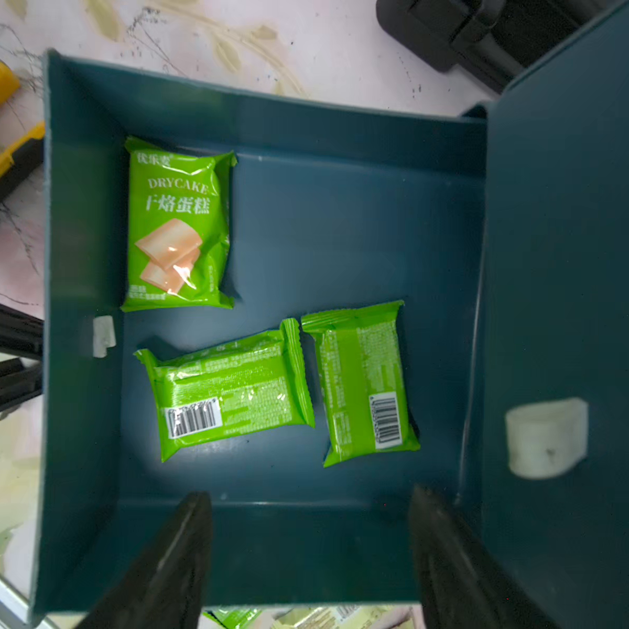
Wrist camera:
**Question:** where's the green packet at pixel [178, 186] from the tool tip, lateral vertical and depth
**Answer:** left: 6.2 cm; up: 6.2 cm; forward: 10.8 cm

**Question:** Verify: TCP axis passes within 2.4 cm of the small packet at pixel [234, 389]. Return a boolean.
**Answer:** false

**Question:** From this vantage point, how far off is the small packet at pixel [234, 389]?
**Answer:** approx. 17.1 cm

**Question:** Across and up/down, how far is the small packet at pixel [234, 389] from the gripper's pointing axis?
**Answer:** left: 3.7 cm; down: 2.1 cm

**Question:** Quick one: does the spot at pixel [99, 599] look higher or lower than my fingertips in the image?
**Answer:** lower

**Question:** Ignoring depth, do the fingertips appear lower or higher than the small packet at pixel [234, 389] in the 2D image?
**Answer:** lower

